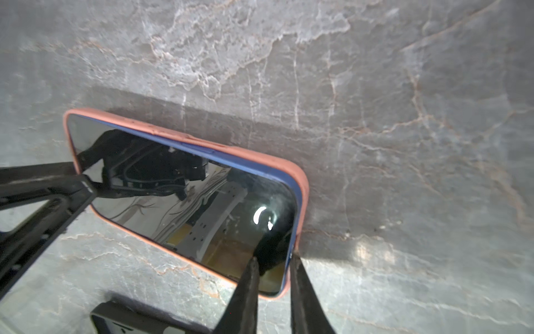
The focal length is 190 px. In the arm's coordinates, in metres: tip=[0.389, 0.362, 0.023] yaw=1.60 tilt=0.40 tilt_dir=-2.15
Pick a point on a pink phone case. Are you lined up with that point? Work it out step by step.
Pink phone case: pixel (280, 164)
Going straight down, the gripper lands at: (273, 263)
Error right in the picture ≈ 0.002 m
Error up in the picture ≈ 0.049 m
Picture right, in the arm's axes = (cos(yaw), sin(yaw)) = (cos(1.60), sin(1.60)) = (-0.029, 1.000)
Picture up, in the arm's axes = (-sin(yaw), cos(yaw)) = (-1.000, -0.029)
Move = error right · picture right + error up · picture up = 0.002 · (-0.029, 1.000) + 0.049 · (-1.000, -0.029) = (-0.049, 0.001) m
Goal = tip + move = (0.389, 0.362) + (-0.049, 0.001) = (0.340, 0.363) m
Distance to move = √((-0.049)² + 0.001²) = 0.049 m
Lined up (within 0.02 m)? 0.049 ≥ 0.02, so no
